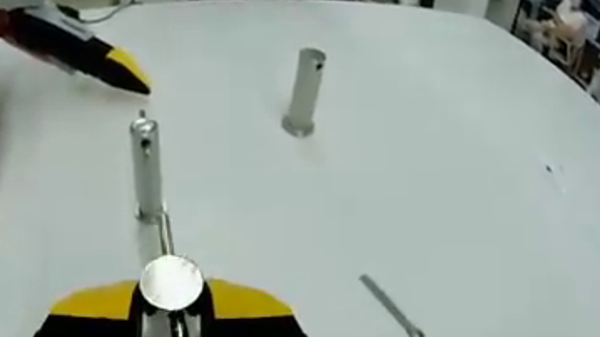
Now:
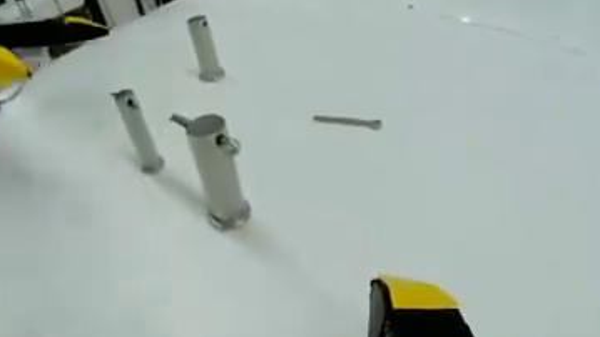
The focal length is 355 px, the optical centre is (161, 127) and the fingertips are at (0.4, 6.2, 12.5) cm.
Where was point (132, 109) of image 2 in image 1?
[149, 154]
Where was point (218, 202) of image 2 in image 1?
out of view
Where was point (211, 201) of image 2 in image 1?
[155, 334]
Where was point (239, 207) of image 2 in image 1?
out of view
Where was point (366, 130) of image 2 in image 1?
out of view
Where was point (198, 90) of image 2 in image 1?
[271, 140]
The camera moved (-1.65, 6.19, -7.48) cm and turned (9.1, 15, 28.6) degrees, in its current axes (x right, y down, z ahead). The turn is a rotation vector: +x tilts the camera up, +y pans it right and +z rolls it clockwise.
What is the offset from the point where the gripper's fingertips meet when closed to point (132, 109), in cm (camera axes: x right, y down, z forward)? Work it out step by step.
In image 1: (149, 154)
Lens distortion: small
Corrected for the turn = (149, 154) rotated by (-9.1, -15, -28.6) degrees = (85, 238)
Disparity in y = 238 - 109 = 129 px
Pixels from centre = 238 - 127 = 111 px
Depth = (focal length * move down - pixels from centre * move ahead) / disparity = (355 * 6.19 - 111 * (-7.48)) / 129 = (2197.45 - (-830.28)) / 129 = 3027.73 / 129 = 23.5 cm
Right of the camera = (x - centre x) * depth / focal length = (132 - 161) * 23.5 / 355 = -1.9 cm
Down from the camera = (y - centre y) * depth / focal length = (109 - 127) * 23.5 / 355 = -1.2 cm
From the fingertips = (right, down, depth) - fingertips = (-1.9, -1.2, 23.5) - (0.4, 6.2, 12.5) = (-2.3, -7.4, 11.0) cm
Would closing now pinch that exact spot? no
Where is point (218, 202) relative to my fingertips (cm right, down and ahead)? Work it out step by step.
In image 1: out of view, so can't triangulate
Depth by eye: about 18.6 cm
Right of the camera = (x - centre x) * depth / focal length = (218 - 161) * 18.6 / 355 = 3.0 cm
Down from the camera = (y - centre y) * depth / focal length = (202 - 127) * 18.6 / 355 = 3.9 cm
From the fingertips = (right, down, depth) - fingertips = (3.0, 3.9, 18.6) - (0.4, 6.2, 12.5) = (2.6, -2.3, 6.1) cm
Would closing now pinch that exact spot? no
